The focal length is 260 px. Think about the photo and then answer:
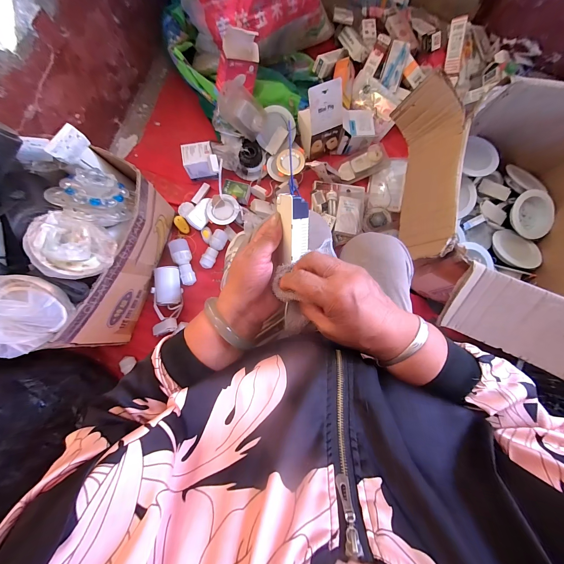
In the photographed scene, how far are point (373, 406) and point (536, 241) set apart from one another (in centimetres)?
91.2

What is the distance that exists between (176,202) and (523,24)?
4.681 feet

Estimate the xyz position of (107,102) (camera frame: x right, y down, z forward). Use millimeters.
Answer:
(-541, -556, 804)

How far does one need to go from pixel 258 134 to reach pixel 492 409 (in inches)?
35.95

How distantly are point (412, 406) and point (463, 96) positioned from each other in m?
1.159

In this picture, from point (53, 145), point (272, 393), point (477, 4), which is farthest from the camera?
point (477, 4)

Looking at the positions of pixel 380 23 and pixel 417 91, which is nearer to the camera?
pixel 417 91

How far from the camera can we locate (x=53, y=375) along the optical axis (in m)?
0.656

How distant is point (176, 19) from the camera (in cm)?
87.0

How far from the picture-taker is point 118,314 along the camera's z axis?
2.263 ft

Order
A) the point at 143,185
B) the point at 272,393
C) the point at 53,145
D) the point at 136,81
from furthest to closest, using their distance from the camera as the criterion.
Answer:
the point at 136,81, the point at 143,185, the point at 53,145, the point at 272,393

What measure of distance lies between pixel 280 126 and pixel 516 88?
1.992ft

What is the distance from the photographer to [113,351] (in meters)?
0.816

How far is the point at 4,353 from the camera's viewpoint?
1.596ft

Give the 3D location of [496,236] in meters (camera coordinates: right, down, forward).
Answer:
(0.621, -0.130, 0.752)

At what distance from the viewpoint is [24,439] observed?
561 mm

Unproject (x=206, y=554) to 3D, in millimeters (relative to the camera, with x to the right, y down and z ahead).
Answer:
(-41, 146, 139)

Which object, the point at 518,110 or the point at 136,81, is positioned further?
the point at 136,81

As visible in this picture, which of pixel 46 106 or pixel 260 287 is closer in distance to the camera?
pixel 260 287

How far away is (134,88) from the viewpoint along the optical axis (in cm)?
89.0

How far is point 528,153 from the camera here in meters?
0.772

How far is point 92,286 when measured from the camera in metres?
0.545

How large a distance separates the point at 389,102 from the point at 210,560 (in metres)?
1.165
